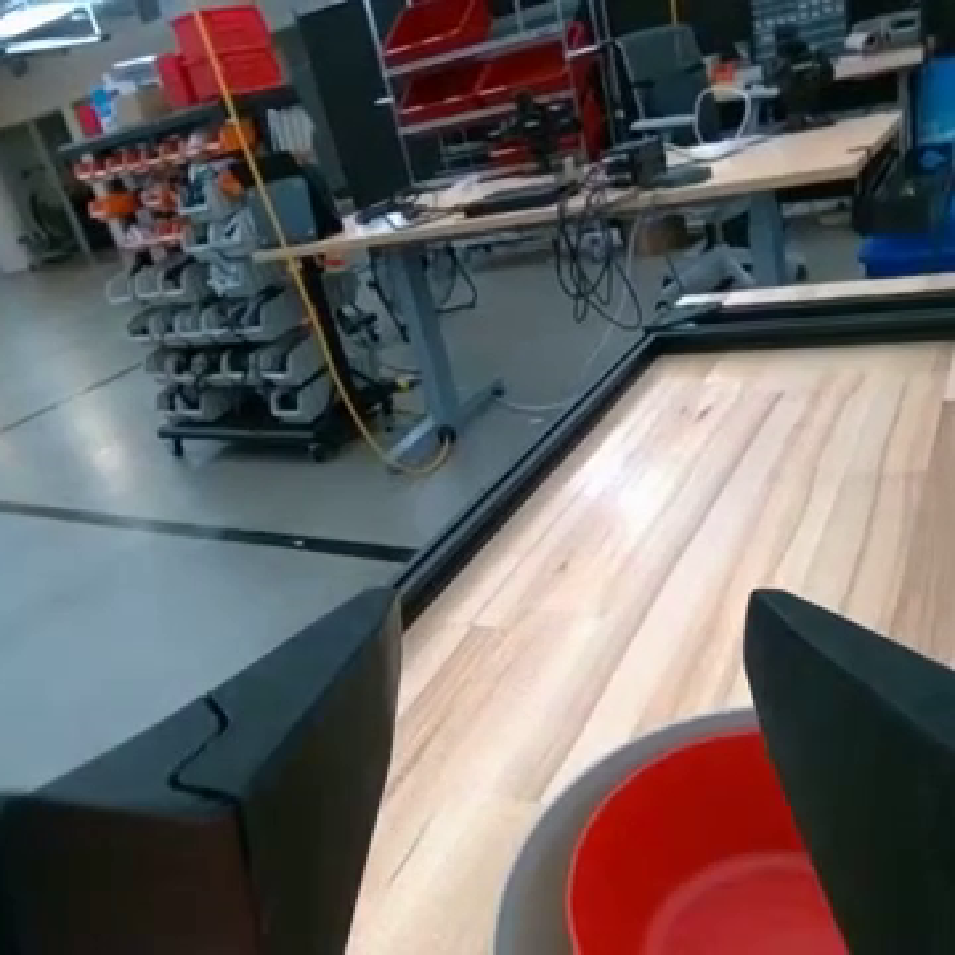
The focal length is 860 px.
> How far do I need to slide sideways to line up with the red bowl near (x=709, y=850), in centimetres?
right: 5.8 centimetres
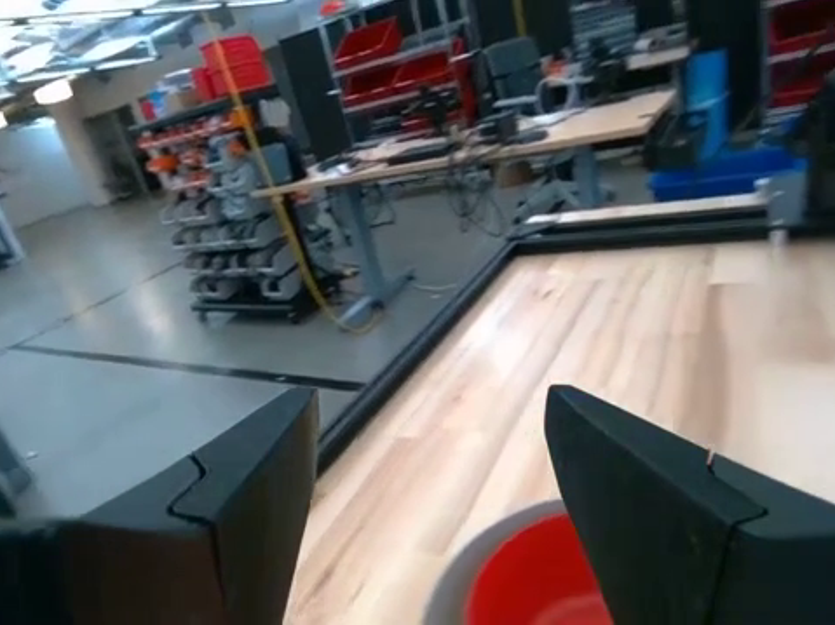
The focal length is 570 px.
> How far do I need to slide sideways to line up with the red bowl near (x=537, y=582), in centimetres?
right: 6.3 centimetres
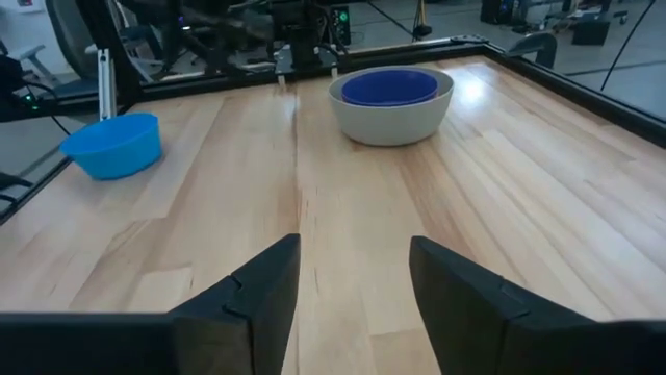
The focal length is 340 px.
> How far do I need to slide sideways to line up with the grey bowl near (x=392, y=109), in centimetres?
right: 6.0 centimetres
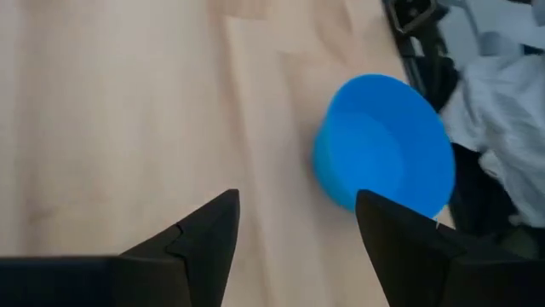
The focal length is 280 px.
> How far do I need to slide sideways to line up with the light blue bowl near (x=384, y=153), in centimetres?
right: 9.0 centimetres
